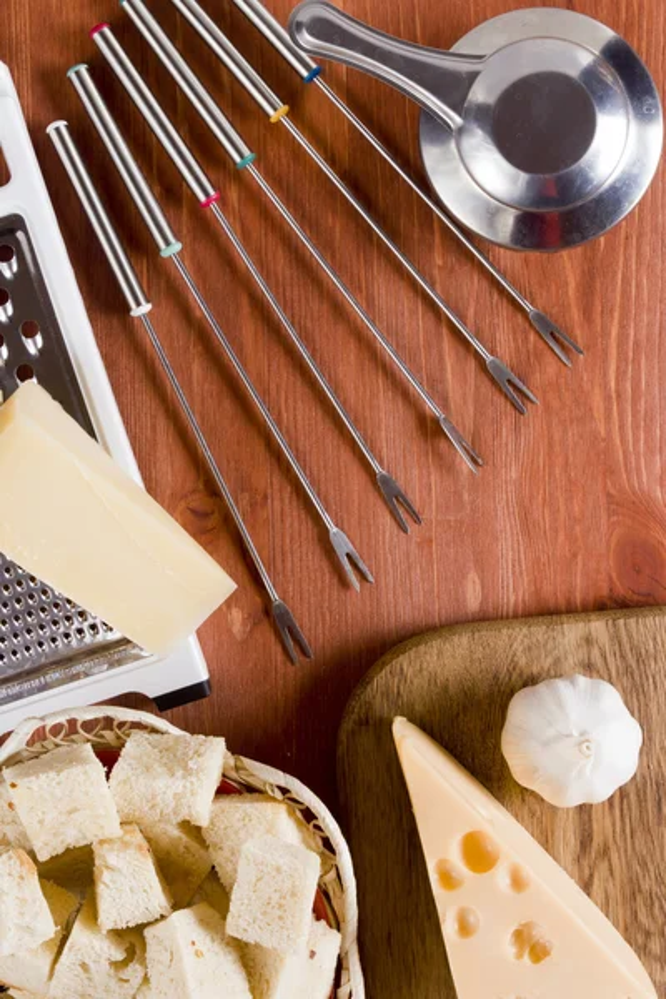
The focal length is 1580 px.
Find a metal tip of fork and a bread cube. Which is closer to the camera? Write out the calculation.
Metal tip of fork: pixel (350, 558), depth: about 65.8 cm
Bread cube: pixel (167, 778), depth: about 58.2 cm
Compare the depths: 58.2 < 65.8
Closer: bread cube
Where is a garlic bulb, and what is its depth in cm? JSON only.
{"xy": [571, 740], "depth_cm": 60.5}
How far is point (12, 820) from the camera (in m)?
0.59
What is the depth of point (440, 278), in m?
0.66
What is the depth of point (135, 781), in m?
0.59
